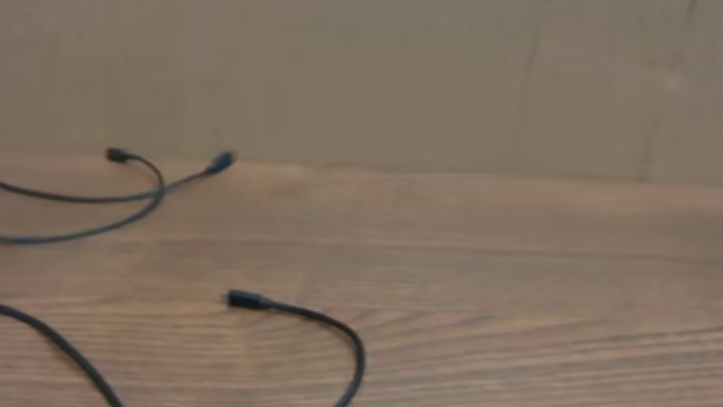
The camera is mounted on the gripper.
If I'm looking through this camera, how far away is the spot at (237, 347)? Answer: Around 14.2 inches
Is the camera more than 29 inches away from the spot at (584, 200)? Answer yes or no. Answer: No
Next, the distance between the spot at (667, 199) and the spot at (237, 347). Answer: Around 18.4 inches
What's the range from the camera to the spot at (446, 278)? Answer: Around 17.3 inches
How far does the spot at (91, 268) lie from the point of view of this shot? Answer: Around 17.1 inches
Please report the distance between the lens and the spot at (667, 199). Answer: Around 23.2 inches
